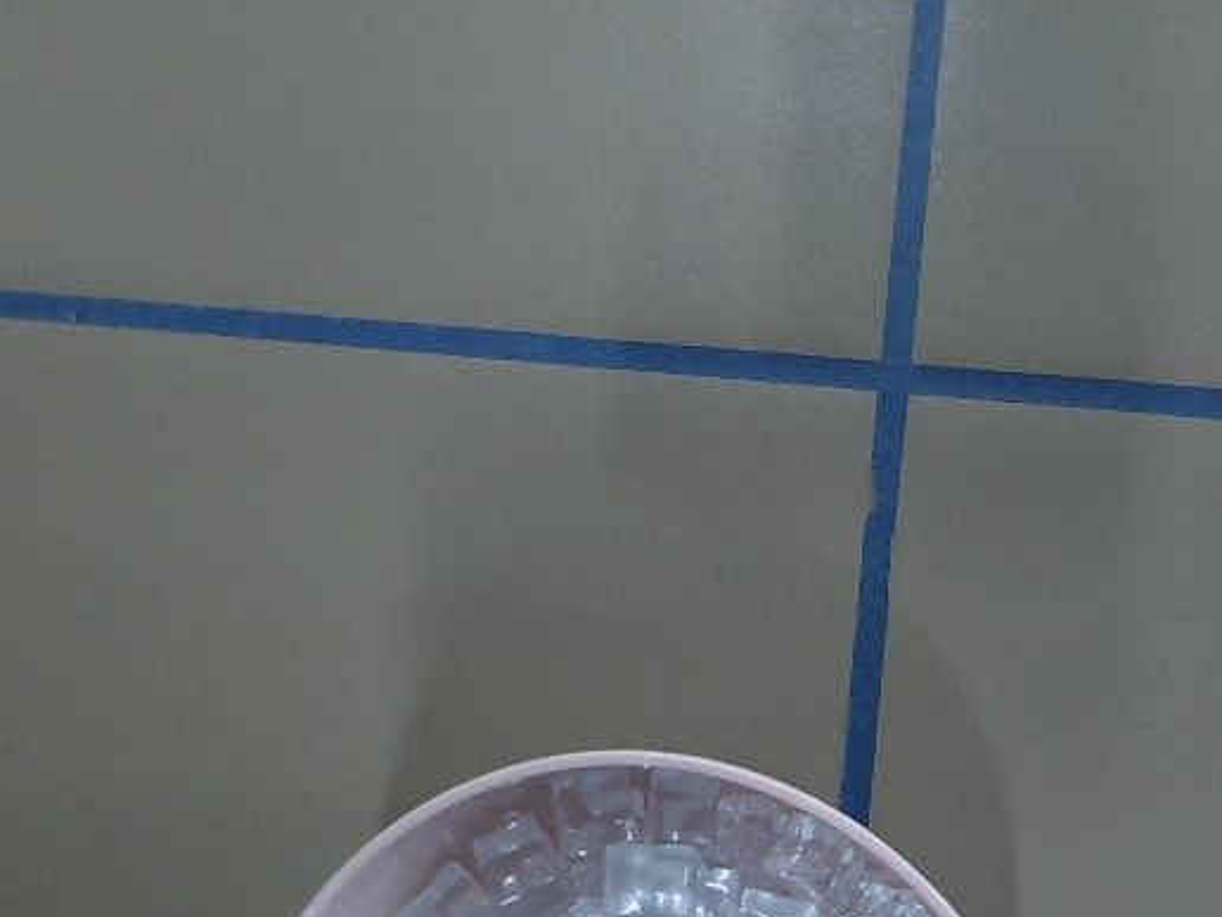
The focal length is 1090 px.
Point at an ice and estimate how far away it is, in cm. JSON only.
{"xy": [654, 882], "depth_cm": 28.8}
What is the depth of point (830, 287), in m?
0.37
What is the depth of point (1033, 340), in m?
0.36
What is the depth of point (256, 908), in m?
0.37
